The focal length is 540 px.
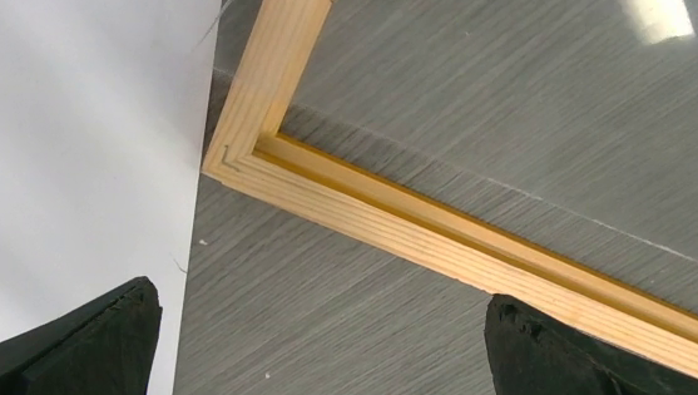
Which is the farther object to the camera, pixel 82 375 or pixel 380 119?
pixel 380 119

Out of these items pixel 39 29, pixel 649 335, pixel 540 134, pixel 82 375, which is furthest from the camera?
pixel 649 335

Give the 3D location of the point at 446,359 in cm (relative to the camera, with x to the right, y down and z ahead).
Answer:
(4.6, 7.6, 25.0)

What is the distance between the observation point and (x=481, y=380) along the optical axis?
25.6cm

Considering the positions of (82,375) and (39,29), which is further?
(39,29)

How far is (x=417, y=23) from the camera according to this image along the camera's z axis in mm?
195

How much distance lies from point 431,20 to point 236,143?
8.1 centimetres

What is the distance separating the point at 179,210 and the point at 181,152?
0.024 metres

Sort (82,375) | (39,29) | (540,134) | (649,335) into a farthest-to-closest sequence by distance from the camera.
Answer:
(649,335) → (540,134) → (39,29) → (82,375)

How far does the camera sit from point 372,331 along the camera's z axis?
0.241 m

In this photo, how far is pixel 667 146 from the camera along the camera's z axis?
8.57 inches

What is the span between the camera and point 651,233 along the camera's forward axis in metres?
0.231

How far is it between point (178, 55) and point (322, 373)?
0.151 metres

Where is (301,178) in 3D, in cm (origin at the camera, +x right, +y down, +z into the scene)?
(-1.7, -0.7, 19.7)

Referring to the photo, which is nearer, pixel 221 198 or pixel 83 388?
pixel 83 388

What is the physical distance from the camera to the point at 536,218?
0.740 ft

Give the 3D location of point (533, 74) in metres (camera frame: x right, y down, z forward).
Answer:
(0.068, -0.045, 0.204)

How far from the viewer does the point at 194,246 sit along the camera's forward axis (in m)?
0.221

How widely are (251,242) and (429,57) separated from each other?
0.100 metres

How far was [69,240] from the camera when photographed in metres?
0.216

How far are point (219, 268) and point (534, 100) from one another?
142mm

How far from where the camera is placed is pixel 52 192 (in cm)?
20.8

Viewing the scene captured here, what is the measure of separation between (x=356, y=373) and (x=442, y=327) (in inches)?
1.81
